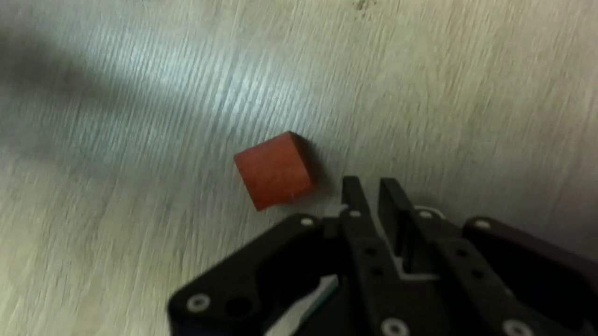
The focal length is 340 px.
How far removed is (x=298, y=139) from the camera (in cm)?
24.1

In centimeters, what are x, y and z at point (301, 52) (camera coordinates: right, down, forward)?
(0.0, -8.1, 23.8)

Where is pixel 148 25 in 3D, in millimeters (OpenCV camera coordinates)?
(-110, -105, 248)

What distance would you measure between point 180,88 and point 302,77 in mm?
89

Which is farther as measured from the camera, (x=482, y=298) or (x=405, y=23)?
(x=405, y=23)

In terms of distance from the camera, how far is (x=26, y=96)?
0.259 metres

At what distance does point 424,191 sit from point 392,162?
3.0 centimetres

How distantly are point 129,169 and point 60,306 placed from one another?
0.122 m

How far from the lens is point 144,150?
252 millimetres

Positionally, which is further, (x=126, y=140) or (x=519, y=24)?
(x=126, y=140)

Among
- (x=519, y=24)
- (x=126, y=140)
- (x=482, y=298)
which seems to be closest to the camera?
(x=482, y=298)

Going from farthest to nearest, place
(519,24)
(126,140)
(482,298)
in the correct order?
(126,140) → (519,24) → (482,298)

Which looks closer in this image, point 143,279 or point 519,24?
point 519,24

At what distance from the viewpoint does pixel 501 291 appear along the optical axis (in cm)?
8.1

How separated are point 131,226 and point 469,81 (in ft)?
0.855

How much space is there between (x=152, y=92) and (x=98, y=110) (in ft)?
0.142

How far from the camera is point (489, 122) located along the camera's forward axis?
22.8 centimetres

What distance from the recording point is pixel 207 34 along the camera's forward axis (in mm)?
244

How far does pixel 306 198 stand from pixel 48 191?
0.196 metres

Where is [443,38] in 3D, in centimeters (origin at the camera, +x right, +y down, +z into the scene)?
(9.5, -8.8, 22.9)

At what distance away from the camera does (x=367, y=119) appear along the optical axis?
9.28 inches

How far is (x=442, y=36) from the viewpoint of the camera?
0.229 metres

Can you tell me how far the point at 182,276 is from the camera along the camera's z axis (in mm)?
256
